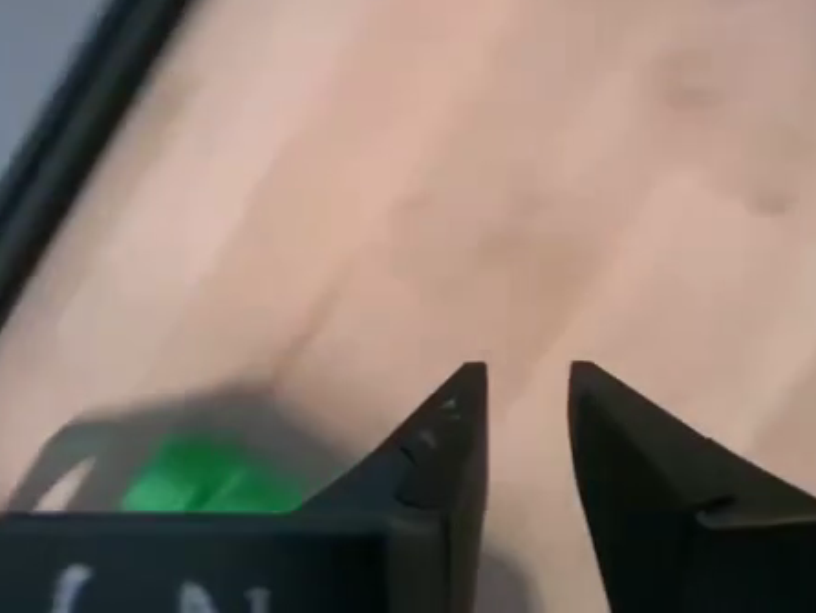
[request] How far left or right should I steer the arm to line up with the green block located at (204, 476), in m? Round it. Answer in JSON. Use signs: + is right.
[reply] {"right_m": -0.12}
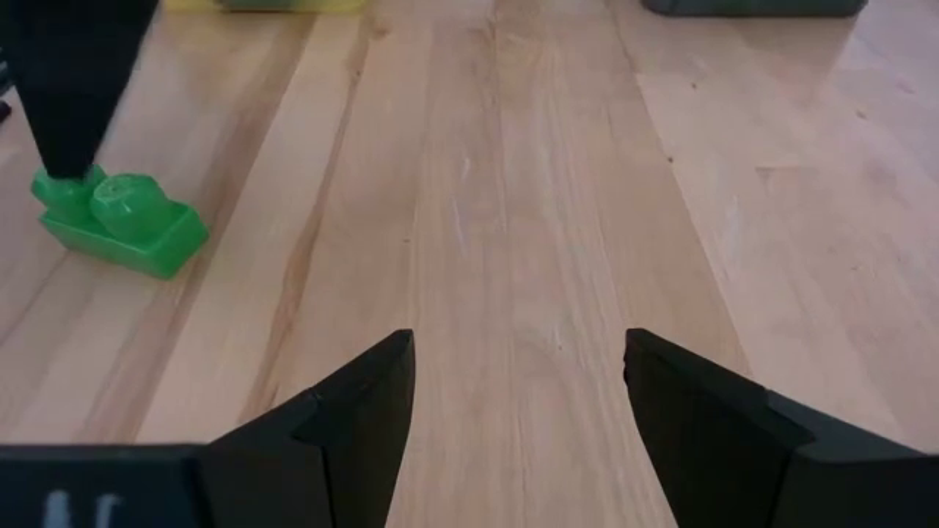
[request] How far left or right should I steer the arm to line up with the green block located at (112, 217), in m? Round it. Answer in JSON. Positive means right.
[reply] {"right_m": -0.16}
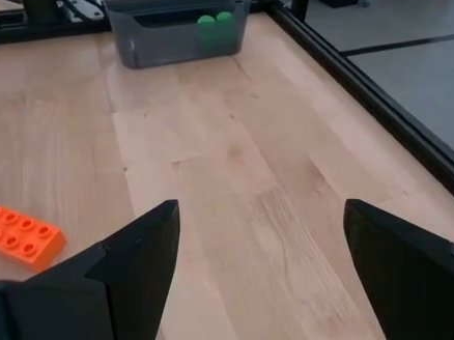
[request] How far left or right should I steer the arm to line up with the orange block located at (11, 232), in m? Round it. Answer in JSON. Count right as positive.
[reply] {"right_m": -0.18}
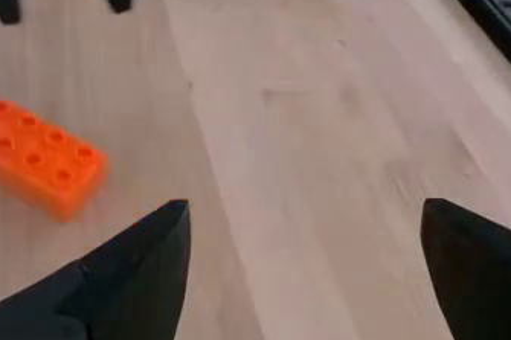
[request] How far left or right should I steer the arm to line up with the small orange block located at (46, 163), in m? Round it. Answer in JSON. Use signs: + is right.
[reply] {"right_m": -0.10}
